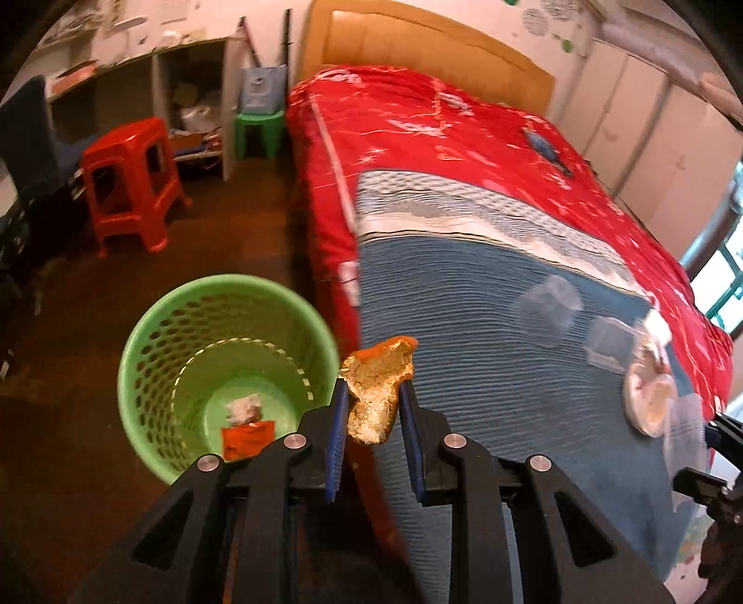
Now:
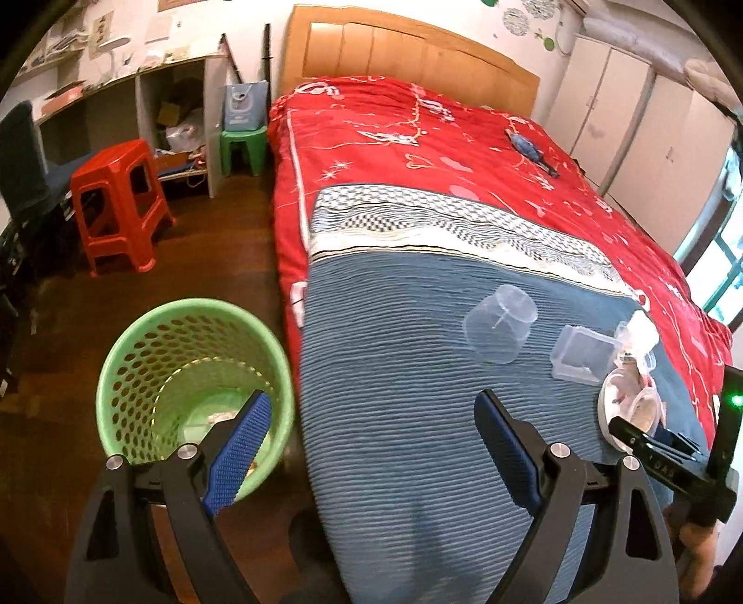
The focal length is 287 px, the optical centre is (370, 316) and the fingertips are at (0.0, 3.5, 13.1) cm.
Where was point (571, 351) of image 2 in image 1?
[604, 340]
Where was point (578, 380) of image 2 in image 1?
[607, 368]
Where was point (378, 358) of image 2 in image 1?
[441, 337]
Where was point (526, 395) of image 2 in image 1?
[570, 377]
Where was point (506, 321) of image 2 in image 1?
[555, 309]
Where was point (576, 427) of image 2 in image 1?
[608, 409]
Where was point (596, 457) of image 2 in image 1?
[625, 437]
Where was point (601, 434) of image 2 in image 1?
[627, 417]
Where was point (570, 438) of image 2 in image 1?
[604, 418]
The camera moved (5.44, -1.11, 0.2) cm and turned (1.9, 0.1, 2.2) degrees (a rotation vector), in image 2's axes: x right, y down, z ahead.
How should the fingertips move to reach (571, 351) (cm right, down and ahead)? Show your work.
In image 1: (604, 340)
Lens distortion: too large to triangulate
Depth by eye ≈ 23.2 cm
Right of the camera ≈ 20.0 cm
Down from the camera ≈ 3.5 cm
Offset = (right, down, depth) − fingertips = (20.0, 3.5, 23.2) − (0.0, 3.5, 13.1) = (20.0, 0.0, 10.1) cm
Between the fingers? no
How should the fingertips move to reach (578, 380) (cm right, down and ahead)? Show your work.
In image 1: (607, 368)
Lens distortion: too large to triangulate
Depth by eye ≈ 24.2 cm
Right of the camera ≈ 22.3 cm
Down from the camera ≈ 6.9 cm
Offset = (right, down, depth) − fingertips = (22.3, 6.9, 24.2) − (0.0, 3.5, 13.1) = (22.3, 3.4, 11.1) cm
Between the fingers? no
